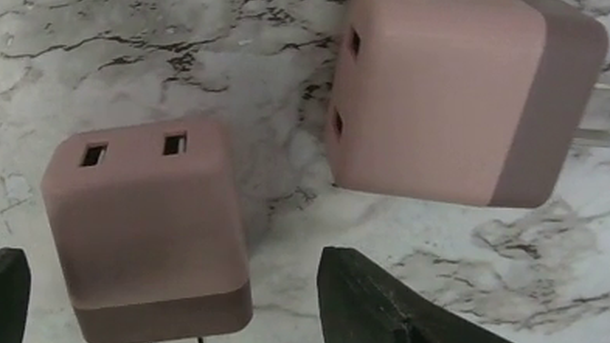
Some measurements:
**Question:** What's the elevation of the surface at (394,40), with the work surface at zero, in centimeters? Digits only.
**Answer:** 2.5

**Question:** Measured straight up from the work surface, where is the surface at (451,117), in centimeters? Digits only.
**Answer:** 2.7

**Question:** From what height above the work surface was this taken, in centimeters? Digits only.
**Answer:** 14.5

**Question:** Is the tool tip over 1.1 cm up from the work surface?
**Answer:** Yep.

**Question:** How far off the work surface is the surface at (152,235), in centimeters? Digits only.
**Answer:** 2.7

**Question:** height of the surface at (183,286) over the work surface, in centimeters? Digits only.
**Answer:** 2.8

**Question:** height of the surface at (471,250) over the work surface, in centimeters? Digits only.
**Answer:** 0.0

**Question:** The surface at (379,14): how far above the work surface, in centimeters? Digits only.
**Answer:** 2.3

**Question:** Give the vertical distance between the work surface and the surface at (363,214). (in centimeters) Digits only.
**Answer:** 0.0

